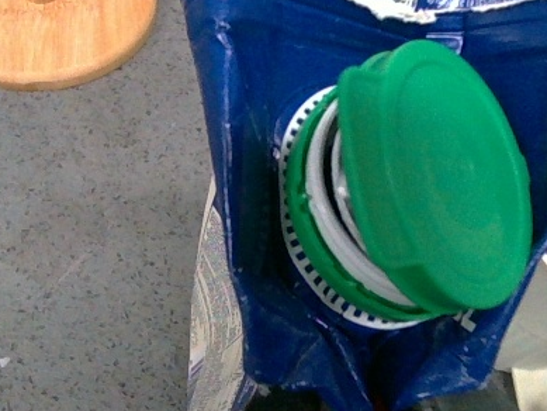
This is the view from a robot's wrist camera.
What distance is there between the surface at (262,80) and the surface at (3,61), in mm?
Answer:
approx. 279 mm
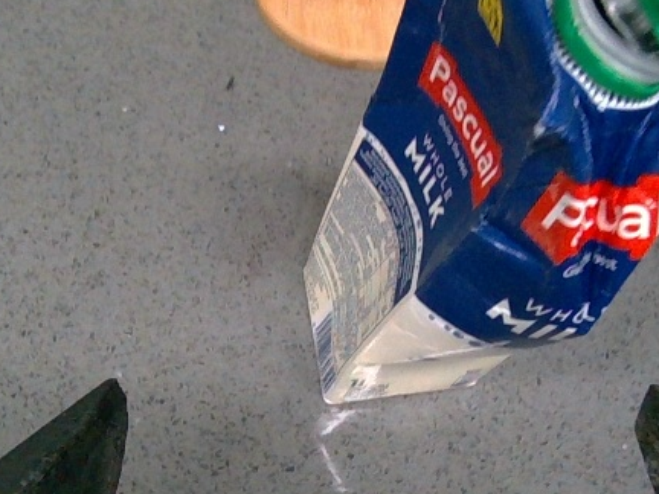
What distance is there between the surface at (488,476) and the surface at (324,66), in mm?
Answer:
approx. 253 mm
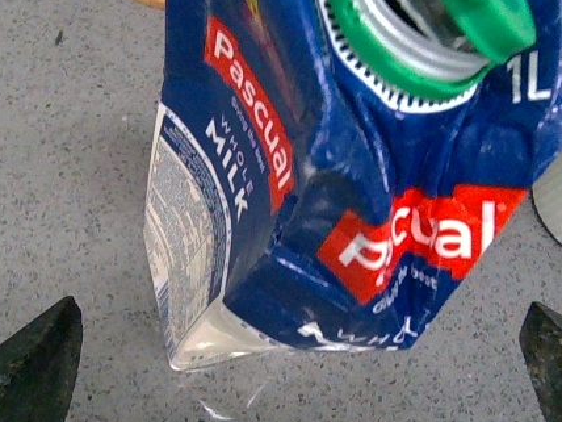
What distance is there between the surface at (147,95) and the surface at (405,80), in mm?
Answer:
approx. 233 mm
